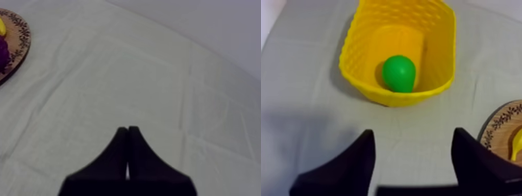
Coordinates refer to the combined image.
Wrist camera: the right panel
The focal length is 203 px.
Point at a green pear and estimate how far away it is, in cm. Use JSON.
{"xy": [399, 73], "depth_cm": 38.2}
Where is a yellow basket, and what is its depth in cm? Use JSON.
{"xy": [355, 49], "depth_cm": 36.2}
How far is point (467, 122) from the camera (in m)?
0.434
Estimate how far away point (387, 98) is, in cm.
32.8
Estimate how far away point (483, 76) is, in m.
0.478
